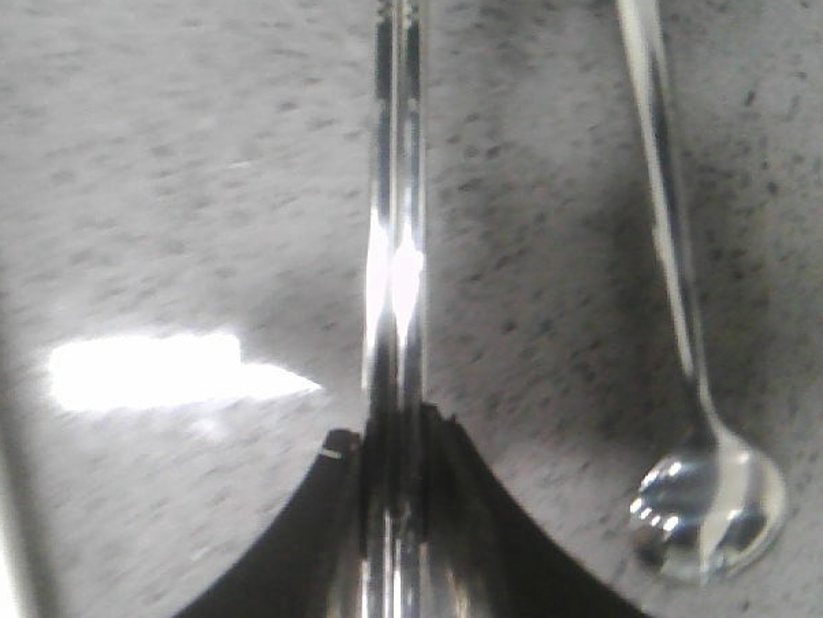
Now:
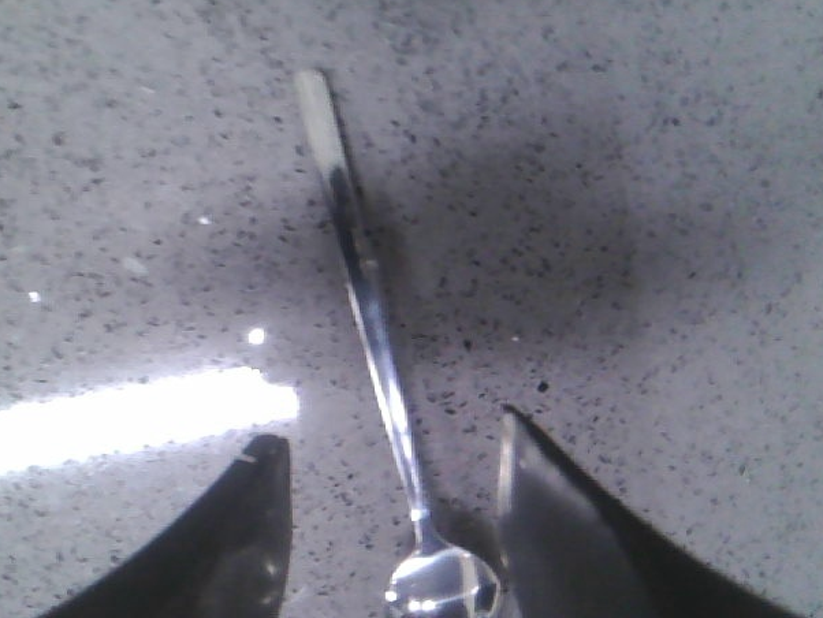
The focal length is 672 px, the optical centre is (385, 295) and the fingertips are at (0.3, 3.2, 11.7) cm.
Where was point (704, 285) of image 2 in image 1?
out of view
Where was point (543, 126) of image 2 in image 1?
out of view
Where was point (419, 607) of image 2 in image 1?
[660, 523]
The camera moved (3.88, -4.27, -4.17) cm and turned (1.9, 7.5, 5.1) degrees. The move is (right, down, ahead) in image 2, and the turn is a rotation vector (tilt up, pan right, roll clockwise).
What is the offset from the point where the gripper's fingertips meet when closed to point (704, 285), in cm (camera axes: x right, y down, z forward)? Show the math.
Same point in image 1: out of view, so can't triangulate
Estimated depth ≈ 20.4 cm
Right of the camera = (x − centre x) × depth / focal length = (704 − 385) × 20.4 / 672 = 9.7 cm
Down from the camera = (y − centre y) × depth / focal length = (285 − 295) × 20.4 / 672 = -0.3 cm
Offset = (right, down, depth) − fingertips = (9.7, -0.3, 20.4) − (0.3, 3.2, 11.7) = (9.4, -3.5, 8.7) cm
Between the fingers? no
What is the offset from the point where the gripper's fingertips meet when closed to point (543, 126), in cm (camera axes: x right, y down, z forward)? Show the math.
Same point in image 1: out of view, so can't triangulate
Estimated depth ≈ 19.4 cm
Right of the camera = (x − centre x) × depth / focal length = (543 − 385) × 19.4 / 672 = 4.6 cm
Down from the camera = (y − centre y) × depth / focal length = (126 − 295) × 19.4 / 672 = -4.9 cm
Offset = (right, down, depth) − fingertips = (4.6, -4.9, 19.4) − (0.3, 3.2, 11.7) = (4.3, -8.1, 7.7) cm
Between the fingers? no
